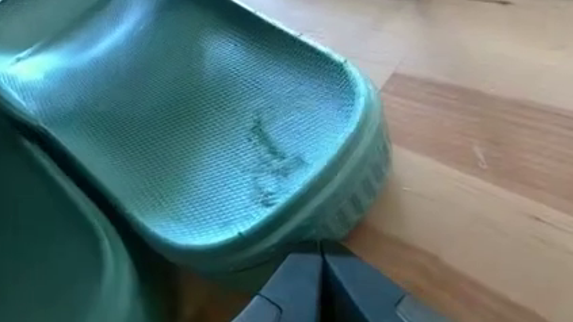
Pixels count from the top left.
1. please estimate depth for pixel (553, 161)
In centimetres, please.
11.7 cm.
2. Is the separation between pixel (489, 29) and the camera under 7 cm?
No.
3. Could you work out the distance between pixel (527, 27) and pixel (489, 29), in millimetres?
11 mm.
